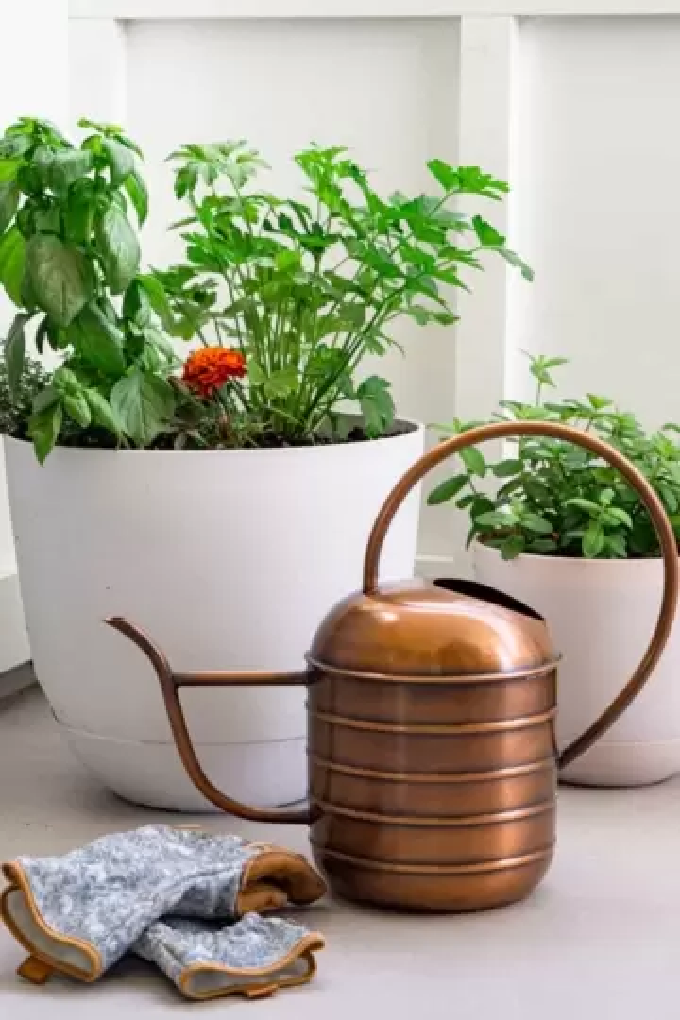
Question: Test: the watering can body at (433, 747) width greater than 0.8 feet?
Answer: No.

Question: How far do you reckon the green leaf at (59, 276) is from the watering can spout at (180, 718)? Answer in feet. No need to be exact.
Answer: 1 foot.

Question: How far off is the watering can spout from whoever took this picture? Answer in feet. No need to be exact.
Answer: 7 feet.

